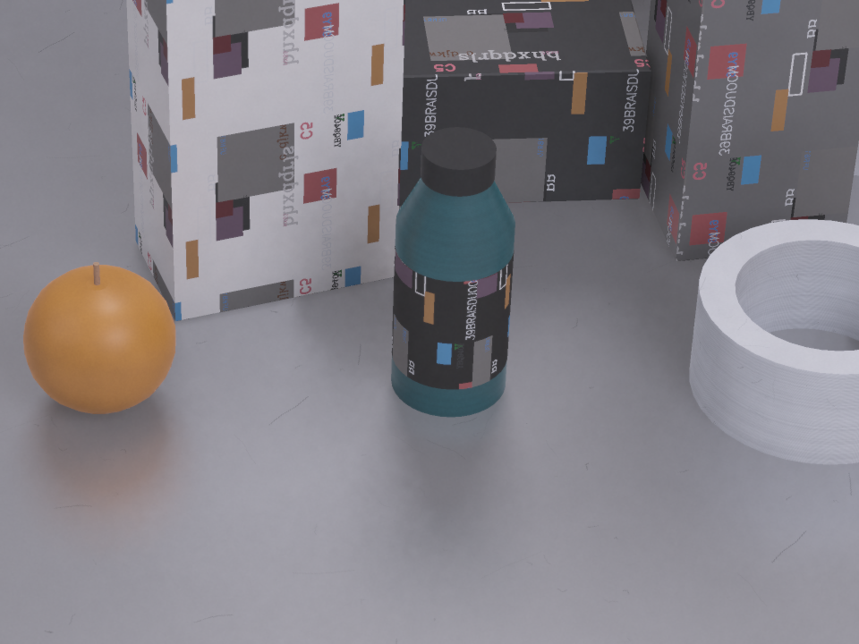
Measured from the camera, the box at x=531, y=92 is 130 cm away.
From the lens, the bottle at x=453, y=279 is about 117 cm away.
Between pixel x=502, y=164 and pixel x=92, y=631, the more distant from the lens is pixel x=502, y=164.
